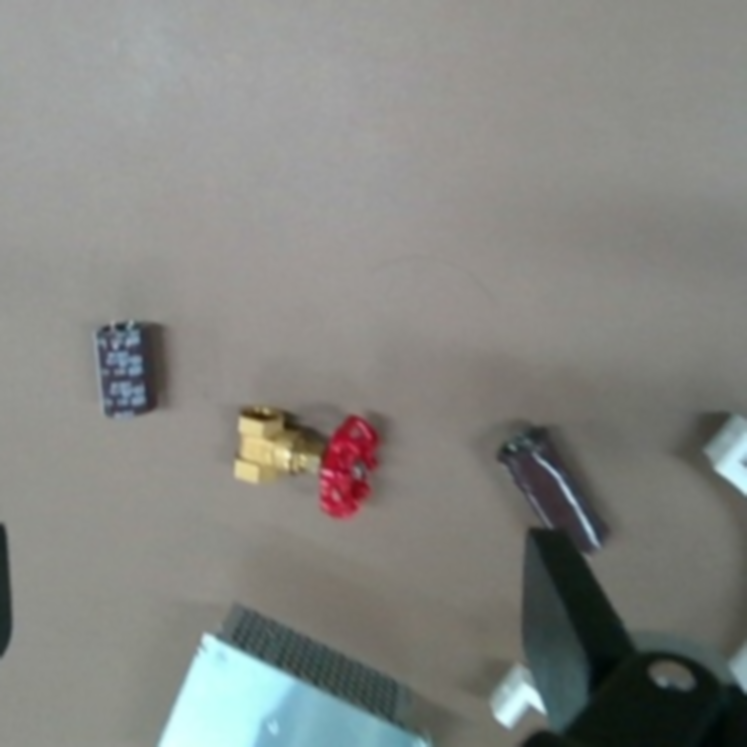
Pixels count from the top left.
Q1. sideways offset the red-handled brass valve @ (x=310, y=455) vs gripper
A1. Right 4 mm.

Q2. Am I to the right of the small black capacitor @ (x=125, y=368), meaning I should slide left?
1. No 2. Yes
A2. 2

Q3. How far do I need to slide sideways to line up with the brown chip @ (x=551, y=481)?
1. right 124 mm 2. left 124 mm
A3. 1

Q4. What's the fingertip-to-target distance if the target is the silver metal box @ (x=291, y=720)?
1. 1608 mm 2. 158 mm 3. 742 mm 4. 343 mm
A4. 4

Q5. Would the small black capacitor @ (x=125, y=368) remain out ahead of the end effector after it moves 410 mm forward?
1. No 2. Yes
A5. 1

